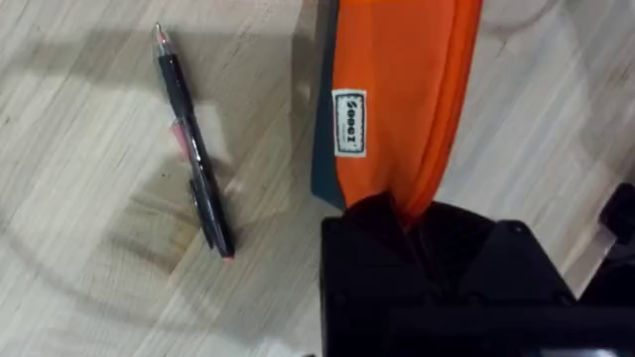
Now determine: the spot at pixel 474,91 or the spot at pixel 99,128, which is farther from the camera? -> the spot at pixel 474,91
please estimate depth for the black pen @ 193,158
Roughly is fine. -> 22 cm
Between the spot at pixel 252,139 and the black pen @ 193,158, how far is it? Roughly is fine. -> 4 cm
